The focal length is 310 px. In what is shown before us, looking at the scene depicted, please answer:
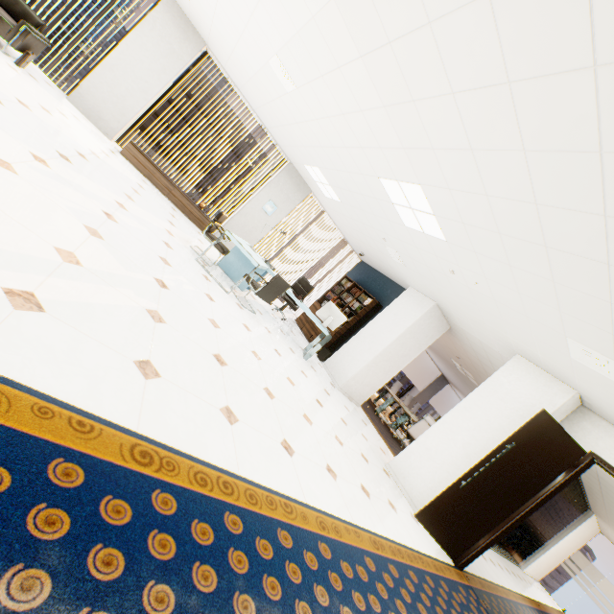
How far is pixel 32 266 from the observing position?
1863 mm

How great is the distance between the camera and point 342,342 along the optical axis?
28.1 ft

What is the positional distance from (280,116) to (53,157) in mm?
4258

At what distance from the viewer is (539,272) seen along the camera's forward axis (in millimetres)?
3170

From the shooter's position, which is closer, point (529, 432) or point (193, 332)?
point (193, 332)

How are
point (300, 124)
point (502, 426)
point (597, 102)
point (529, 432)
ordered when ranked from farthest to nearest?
1. point (300, 124)
2. point (502, 426)
3. point (529, 432)
4. point (597, 102)

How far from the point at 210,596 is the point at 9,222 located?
2.43 m

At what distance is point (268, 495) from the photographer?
2.07 meters

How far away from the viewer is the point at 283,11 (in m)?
3.45

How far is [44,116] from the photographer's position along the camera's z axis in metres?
4.26

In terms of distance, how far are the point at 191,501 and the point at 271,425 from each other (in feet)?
4.68

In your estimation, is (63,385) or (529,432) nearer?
(63,385)

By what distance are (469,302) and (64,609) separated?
575 cm

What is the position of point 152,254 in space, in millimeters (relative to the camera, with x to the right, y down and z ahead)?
(-1866, -630, 3697)

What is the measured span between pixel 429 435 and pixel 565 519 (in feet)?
29.0

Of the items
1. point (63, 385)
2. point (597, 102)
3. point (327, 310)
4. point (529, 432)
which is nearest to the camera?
point (63, 385)

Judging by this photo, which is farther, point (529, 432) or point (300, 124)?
point (300, 124)

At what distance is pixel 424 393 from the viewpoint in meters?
15.2

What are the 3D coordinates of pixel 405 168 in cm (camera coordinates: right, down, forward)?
(122, -172, 380)

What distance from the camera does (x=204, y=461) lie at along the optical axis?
5.96ft

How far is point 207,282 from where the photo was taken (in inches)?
189

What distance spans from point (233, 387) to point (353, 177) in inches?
168

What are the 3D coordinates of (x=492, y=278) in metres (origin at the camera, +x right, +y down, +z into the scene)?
(2.45, -0.37, 4.05)
